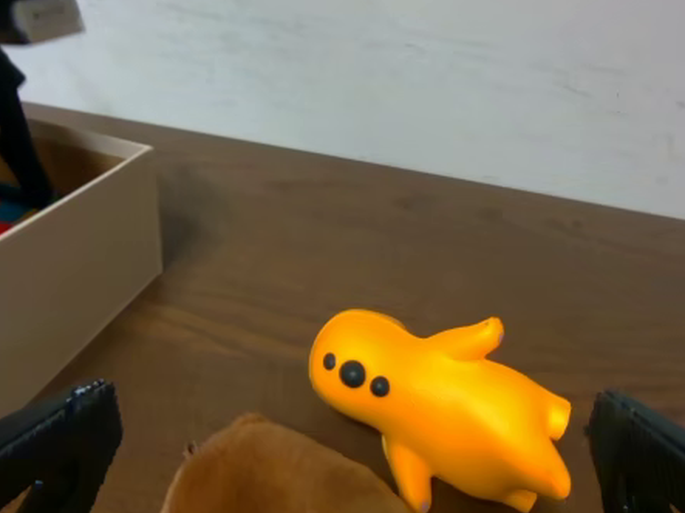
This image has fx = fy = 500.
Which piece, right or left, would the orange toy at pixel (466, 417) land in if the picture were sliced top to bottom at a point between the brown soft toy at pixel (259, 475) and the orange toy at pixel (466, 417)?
Right.

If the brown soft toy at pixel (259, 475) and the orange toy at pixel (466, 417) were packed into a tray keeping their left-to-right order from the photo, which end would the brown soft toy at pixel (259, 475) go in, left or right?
Left.

